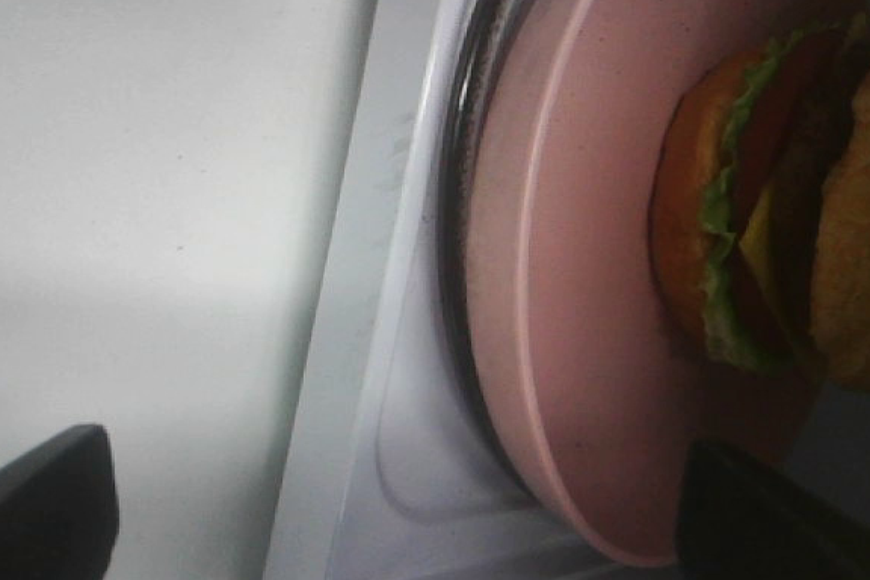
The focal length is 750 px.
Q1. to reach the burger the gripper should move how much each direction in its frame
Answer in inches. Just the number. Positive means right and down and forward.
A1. 4.5, -0.6, 4.8

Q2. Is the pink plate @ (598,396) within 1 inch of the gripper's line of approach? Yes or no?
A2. No.

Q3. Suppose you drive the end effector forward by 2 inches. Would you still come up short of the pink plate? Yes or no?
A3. Yes.

